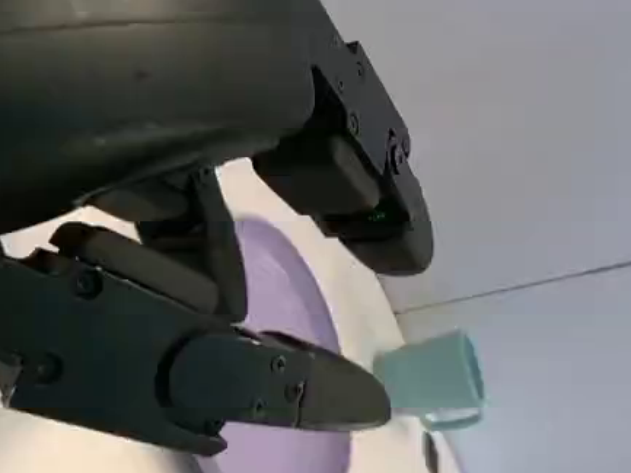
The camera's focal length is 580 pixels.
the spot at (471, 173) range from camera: 58cm
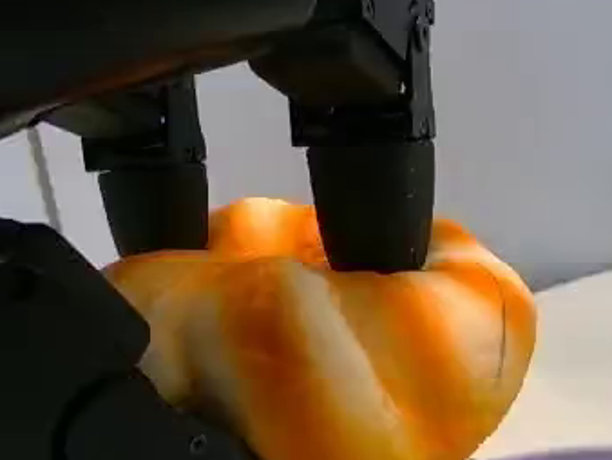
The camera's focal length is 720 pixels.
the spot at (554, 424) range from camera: 30cm
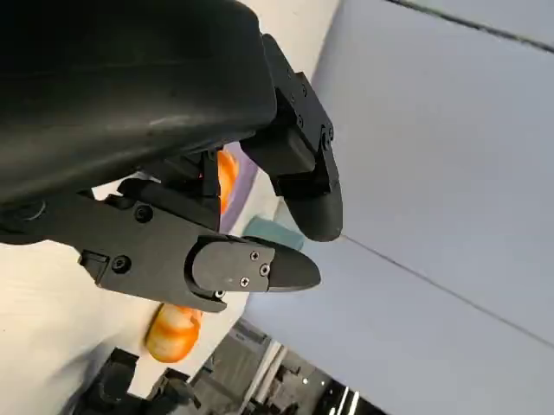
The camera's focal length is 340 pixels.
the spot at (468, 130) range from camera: 49cm
